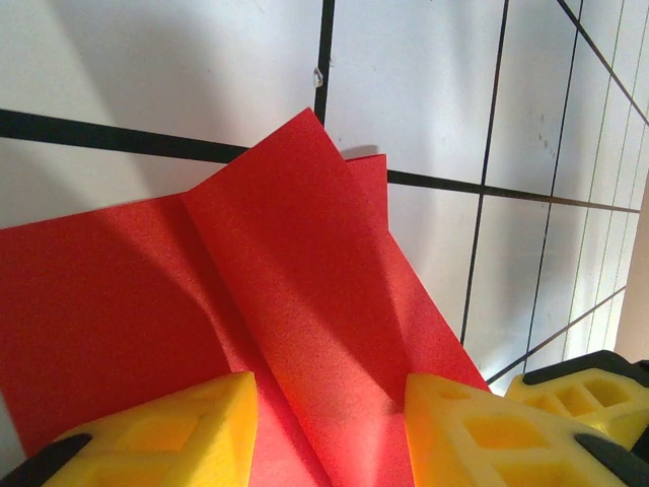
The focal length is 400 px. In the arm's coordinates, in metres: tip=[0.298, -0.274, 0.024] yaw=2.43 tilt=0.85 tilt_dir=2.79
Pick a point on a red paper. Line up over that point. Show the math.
Red paper: at (120, 311)
Where the gripper would land: (328, 391)
Error right in the image ≈ -0.038 m
Error up in the image ≈ 0.026 m
Image right, in the arm's axes = (cos(yaw), sin(yaw)) = (cos(2.43), sin(2.43)) = (-0.757, 0.653)
Image up, in the arm's axes = (-sin(yaw), cos(yaw)) = (-0.653, -0.757)
Move = error right × image right + error up × image up = -0.038 × (-0.757, 0.653) + 0.026 × (-0.653, -0.757) = (0.012, -0.044) m
Target = tip + move = (0.298, -0.274) + (0.012, -0.044) = (0.310, -0.318) m
Distance to move = √(0.012² + (-0.044)²) = 0.046 m
Lined up to begin with (within 0.02 m)? 0.046 ≥ 0.02, so no
